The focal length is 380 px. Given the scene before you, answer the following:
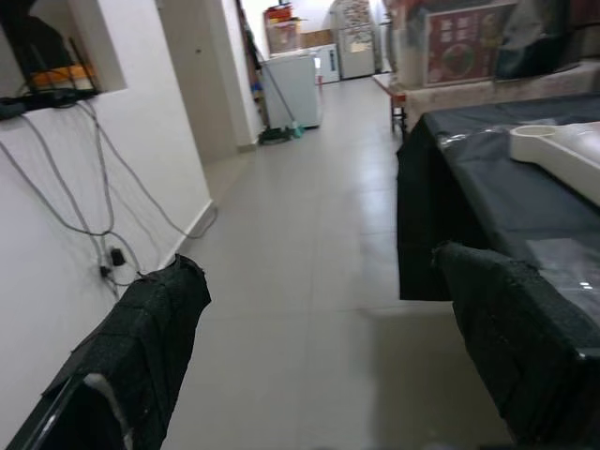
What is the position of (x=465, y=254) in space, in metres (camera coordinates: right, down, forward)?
(0.042, 0.008, 0.097)

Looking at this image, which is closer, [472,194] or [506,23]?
[472,194]

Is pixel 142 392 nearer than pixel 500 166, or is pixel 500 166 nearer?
pixel 142 392

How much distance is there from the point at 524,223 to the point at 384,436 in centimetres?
73.7

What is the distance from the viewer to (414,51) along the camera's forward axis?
109.6 cm

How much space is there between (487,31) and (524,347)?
3.917 ft

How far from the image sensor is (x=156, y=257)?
159.7cm

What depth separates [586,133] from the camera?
43.2cm

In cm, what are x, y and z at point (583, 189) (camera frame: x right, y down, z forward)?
(29.4, -3.5, 39.8)

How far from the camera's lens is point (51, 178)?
107.9 cm

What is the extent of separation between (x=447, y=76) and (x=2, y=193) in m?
1.206

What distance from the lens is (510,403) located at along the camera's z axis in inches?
2.90

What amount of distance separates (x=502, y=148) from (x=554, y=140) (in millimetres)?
93

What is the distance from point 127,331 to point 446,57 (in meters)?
1.196

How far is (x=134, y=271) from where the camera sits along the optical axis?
56.26 inches

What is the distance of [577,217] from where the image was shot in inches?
14.03

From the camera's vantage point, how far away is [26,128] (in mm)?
1007

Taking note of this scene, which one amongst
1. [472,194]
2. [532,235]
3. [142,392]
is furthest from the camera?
[472,194]

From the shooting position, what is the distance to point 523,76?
1.033 metres

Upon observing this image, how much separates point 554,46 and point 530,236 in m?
0.965

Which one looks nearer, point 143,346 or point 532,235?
point 143,346

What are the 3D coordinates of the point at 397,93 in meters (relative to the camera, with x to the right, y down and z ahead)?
(0.278, -0.386, 1.128)

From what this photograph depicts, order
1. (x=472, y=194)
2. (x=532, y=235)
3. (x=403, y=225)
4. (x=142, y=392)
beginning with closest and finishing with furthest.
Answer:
(x=142, y=392) < (x=532, y=235) < (x=472, y=194) < (x=403, y=225)
